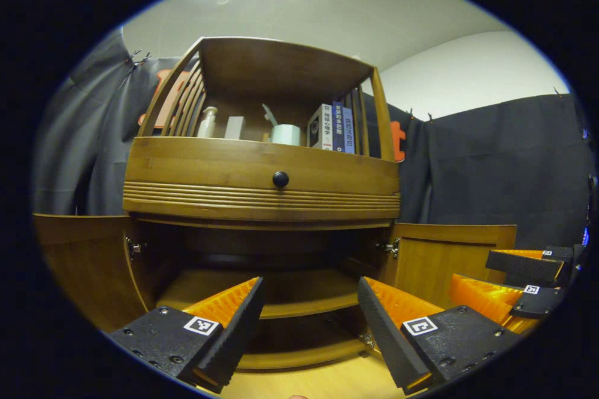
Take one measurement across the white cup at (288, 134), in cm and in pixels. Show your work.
True size ≈ 7.6 cm
Edges: (271, 132), (300, 136)
Size in the image = √((300 − 271)² + (136 − 132)²) = 29 px
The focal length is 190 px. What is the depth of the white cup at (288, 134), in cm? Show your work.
Distance = focal length × true size ÷ size in the image = 190 × 7.6 ÷ 29 = 49.8 cm
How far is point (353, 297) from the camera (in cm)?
37.7
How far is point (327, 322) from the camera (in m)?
0.573
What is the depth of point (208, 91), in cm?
56.8
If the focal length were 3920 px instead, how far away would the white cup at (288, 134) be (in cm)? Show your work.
Distance = focal length × true size ÷ size in the image = 3920 × 7.6 ÷ 29 = 1027.3 cm
